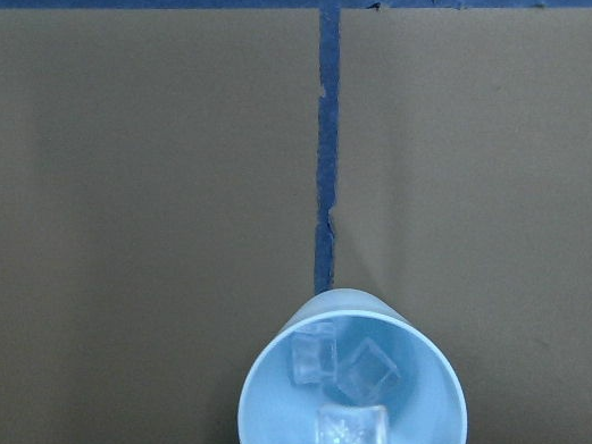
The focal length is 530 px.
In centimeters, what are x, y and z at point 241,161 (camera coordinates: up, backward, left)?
(3.0, -25.8, 2.7)

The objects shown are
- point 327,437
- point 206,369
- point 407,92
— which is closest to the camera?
point 327,437

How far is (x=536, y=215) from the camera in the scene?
0.25 metres

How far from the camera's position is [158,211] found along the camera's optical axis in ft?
0.86

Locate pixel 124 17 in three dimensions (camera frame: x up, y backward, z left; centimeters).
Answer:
(10.0, -25.6, 8.4)

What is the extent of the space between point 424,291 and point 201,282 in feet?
0.36

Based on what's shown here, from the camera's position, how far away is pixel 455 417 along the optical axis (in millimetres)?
185

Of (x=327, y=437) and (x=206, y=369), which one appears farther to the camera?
(x=206, y=369)

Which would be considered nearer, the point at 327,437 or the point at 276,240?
the point at 327,437

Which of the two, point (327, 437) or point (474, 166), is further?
point (474, 166)

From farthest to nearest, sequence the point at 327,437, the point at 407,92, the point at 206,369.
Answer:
1. the point at 206,369
2. the point at 407,92
3. the point at 327,437

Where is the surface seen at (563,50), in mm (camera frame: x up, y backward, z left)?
(81, -241, -125)

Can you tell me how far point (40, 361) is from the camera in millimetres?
275

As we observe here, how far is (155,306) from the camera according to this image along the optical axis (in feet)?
0.88

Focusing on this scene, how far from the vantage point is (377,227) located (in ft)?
0.84

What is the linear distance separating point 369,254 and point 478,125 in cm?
8.1

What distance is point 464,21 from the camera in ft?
0.80

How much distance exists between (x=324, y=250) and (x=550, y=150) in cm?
11.8

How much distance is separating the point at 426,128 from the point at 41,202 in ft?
0.64

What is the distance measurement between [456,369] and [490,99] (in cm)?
13.2

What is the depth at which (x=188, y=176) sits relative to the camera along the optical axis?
261 millimetres

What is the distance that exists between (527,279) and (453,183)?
0.193ft

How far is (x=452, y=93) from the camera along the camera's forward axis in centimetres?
24.7
